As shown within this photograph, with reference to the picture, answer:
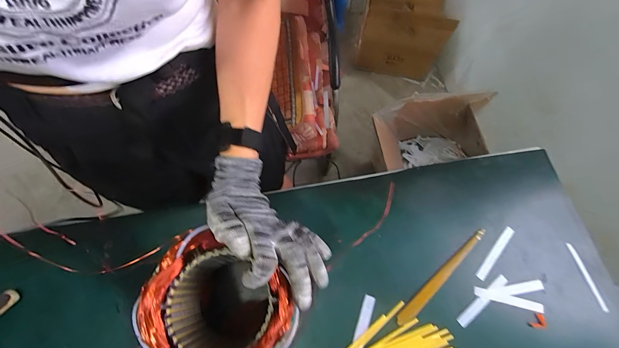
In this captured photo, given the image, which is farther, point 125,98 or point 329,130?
point 329,130

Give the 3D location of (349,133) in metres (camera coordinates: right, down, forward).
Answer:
(0.189, -0.192, 1.305)

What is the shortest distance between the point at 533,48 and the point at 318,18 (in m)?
0.801

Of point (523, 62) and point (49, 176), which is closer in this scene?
point (523, 62)

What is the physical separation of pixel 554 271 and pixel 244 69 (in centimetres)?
57.5

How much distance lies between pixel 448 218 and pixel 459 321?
15.9 centimetres

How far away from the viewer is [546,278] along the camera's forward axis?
45.4 cm

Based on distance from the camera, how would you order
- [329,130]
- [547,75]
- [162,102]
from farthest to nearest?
[547,75]
[329,130]
[162,102]

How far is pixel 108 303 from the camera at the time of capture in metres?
0.413

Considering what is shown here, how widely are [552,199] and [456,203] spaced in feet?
0.599

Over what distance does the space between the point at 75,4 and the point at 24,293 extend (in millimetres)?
462

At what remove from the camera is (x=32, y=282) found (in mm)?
414

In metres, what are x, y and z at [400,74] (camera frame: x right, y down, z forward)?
(0.431, -0.473, 1.304)

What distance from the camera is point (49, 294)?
0.411 metres

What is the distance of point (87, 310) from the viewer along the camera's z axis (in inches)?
16.01

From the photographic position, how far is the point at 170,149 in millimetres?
388

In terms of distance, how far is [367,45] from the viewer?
1.341 meters

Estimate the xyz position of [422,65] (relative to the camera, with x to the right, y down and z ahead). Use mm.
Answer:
(505, -485, 1222)

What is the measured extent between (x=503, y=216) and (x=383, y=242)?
0.734 ft

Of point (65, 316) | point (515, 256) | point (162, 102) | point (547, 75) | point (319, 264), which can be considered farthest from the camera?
point (547, 75)

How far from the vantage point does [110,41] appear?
206mm

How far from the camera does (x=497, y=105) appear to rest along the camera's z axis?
1.172 m

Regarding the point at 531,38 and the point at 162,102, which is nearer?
the point at 162,102
